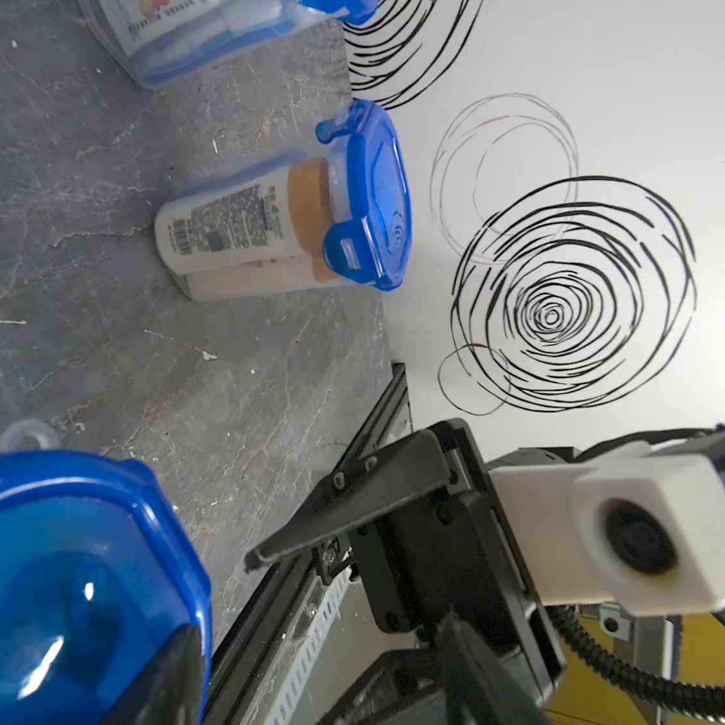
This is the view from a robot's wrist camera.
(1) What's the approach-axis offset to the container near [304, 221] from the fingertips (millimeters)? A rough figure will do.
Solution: 175
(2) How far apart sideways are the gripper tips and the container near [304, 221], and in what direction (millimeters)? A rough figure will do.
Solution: left 8
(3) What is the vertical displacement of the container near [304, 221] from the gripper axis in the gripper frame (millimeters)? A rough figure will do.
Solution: up 61
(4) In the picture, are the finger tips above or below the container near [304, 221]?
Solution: below
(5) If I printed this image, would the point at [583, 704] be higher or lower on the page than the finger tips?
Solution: lower
